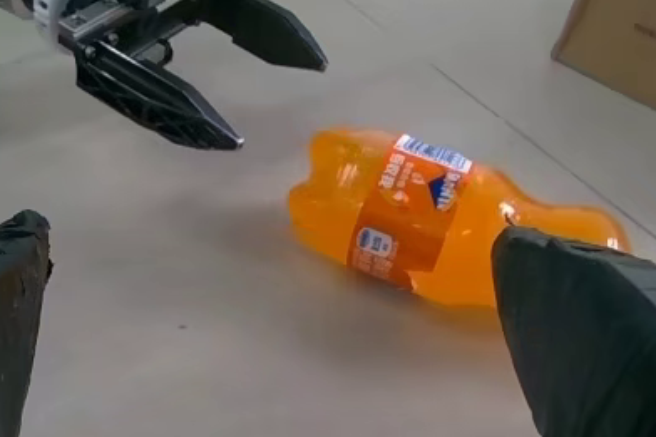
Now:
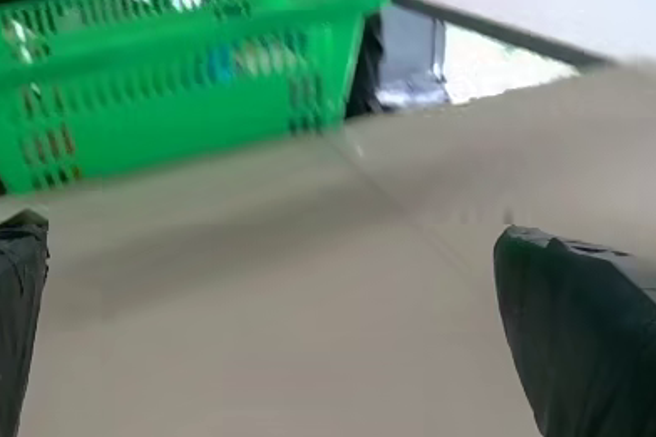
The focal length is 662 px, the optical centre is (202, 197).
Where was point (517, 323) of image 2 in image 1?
on the gripper
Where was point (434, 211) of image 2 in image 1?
out of view
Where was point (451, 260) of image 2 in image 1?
[355, 5]
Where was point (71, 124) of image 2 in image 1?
out of view
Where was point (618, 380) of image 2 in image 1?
on the gripper
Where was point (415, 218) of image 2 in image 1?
out of view
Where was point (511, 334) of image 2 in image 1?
on the gripper
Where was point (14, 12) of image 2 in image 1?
out of view
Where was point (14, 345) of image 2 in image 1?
on the gripper
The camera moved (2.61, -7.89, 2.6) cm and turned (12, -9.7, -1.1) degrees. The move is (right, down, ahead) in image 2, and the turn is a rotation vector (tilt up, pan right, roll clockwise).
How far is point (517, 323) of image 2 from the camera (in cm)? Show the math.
Same point in image 1: it moves with the camera, so can't triangulate
Depth ≈ 9.4 cm
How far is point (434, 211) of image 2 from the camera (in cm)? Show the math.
Same point in image 1: out of view, so can't triangulate
Depth ≈ 49.5 cm
